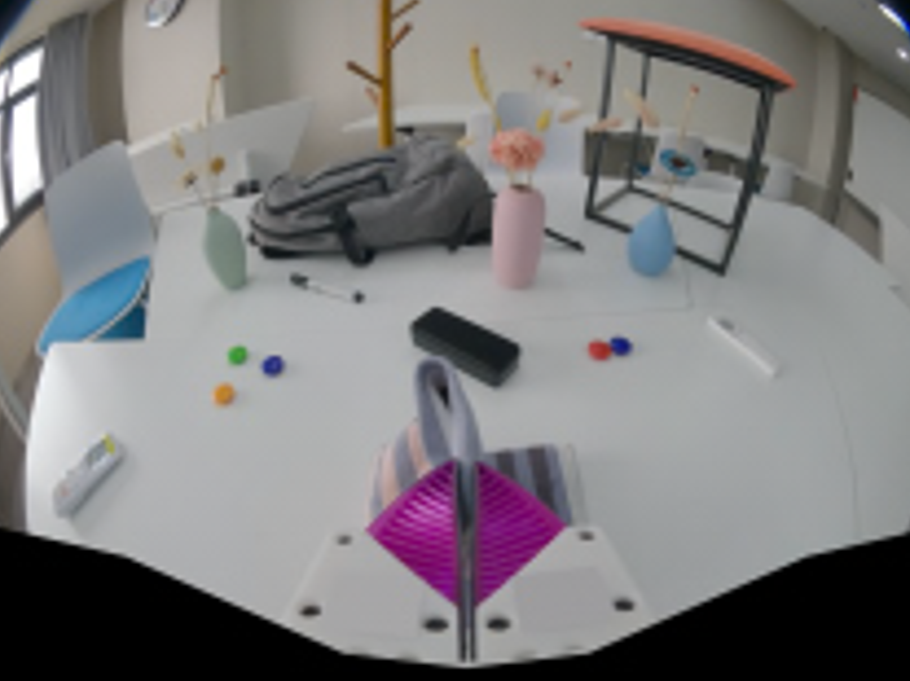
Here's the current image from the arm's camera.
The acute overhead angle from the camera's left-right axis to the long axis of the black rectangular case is 37 deg.
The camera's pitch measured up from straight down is 49 deg.
